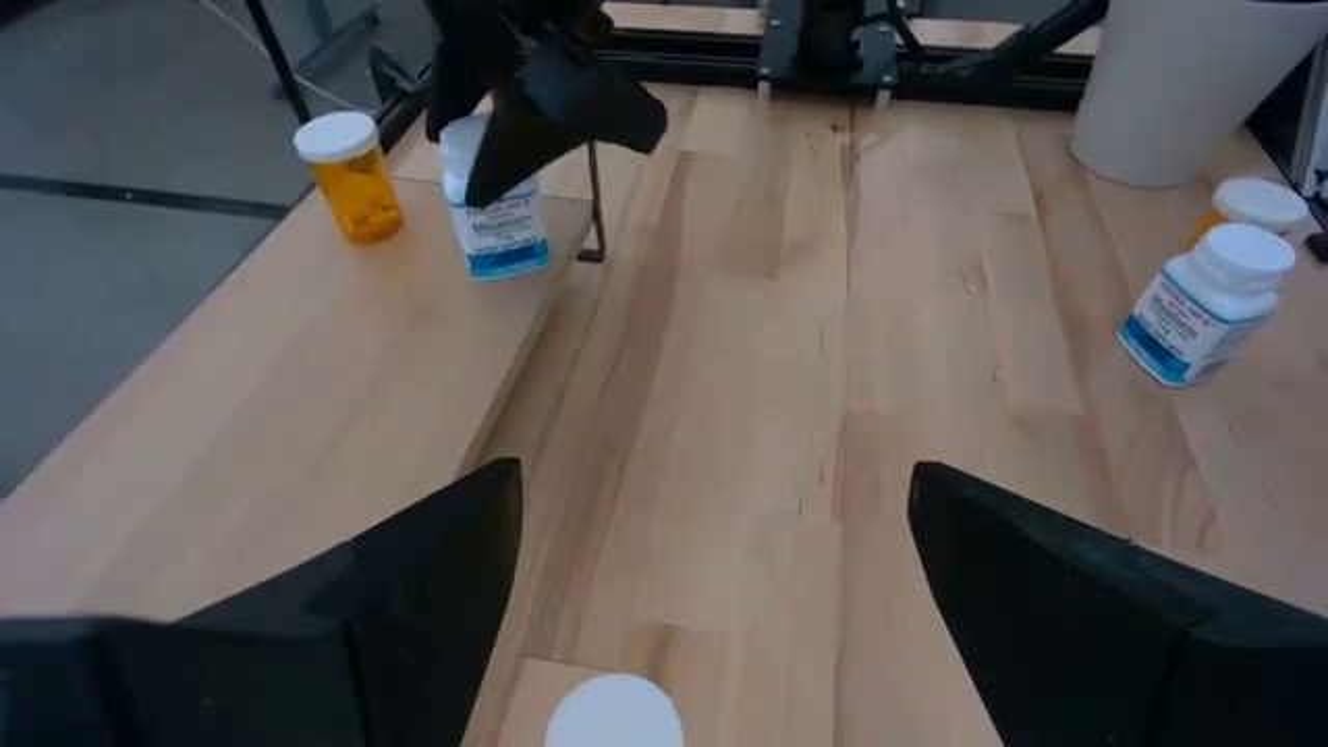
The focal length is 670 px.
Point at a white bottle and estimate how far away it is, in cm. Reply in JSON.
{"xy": [1206, 303], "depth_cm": 35.2}
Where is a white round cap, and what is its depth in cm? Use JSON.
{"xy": [339, 135], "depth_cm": 37.3}
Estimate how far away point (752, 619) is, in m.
0.308
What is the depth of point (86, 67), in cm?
258.1
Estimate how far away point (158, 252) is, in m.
1.834
